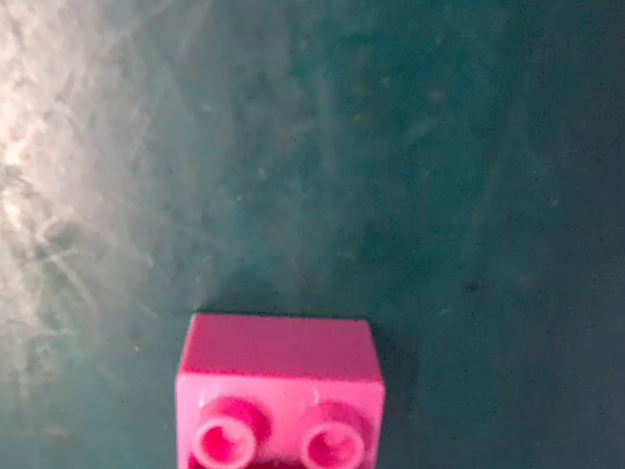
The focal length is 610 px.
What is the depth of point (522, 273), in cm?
10.3
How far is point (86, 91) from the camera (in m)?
0.093
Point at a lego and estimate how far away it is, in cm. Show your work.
Location: (279, 385)
Endpoints: (176, 391), (383, 400)
Span in pixels = √((383 - 176)² + (400 - 391)²) = 207 px
Actual span ≈ 3.1 cm
Distance from the camera = focal length × actual span / span in pixels = 610 × 3.1 / 207 = 9.1 cm
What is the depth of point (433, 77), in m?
0.091
